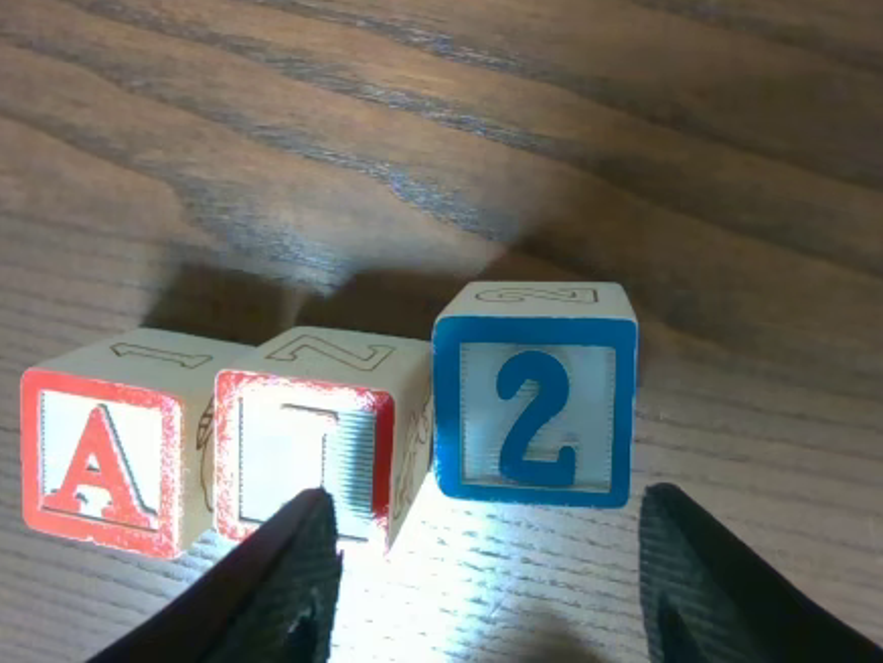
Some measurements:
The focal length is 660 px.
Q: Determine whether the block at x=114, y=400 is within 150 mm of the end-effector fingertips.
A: Yes.
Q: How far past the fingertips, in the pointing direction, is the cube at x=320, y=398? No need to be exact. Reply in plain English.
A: In the gripper's forward direction, the gap from the tips to the cube at x=320, y=398 measures 13 mm.
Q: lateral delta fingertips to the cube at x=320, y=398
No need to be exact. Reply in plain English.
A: Laterally, the cube at x=320, y=398 lies away from the gripper tips by 24 mm to the left.
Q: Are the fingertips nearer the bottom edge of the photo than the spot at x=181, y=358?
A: Yes.
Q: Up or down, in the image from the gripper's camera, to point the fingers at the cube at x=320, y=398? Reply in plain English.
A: For the jaws to point directly at the cube at x=320, y=398, the camera frame direction is up.
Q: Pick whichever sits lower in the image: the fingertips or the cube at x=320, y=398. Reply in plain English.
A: In the image, the fingertips appear lower than the cube at x=320, y=398.
